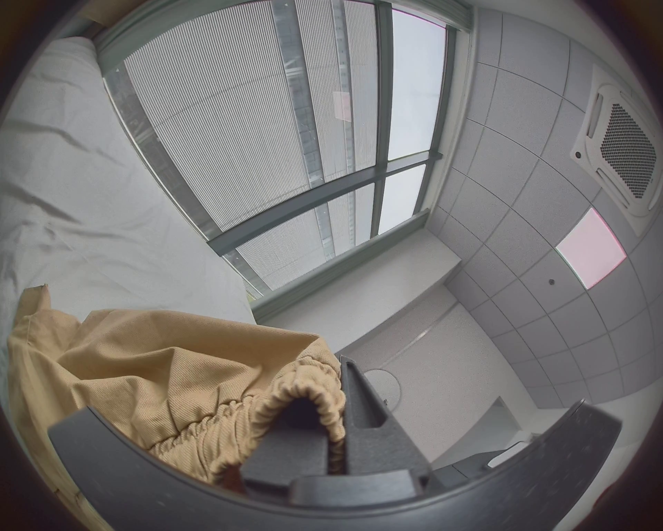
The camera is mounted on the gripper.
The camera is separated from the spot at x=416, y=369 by 2.18 m.
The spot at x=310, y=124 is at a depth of 1.03 m.
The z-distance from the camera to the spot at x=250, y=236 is 1.28 m.
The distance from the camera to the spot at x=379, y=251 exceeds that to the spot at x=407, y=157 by 0.71 m.
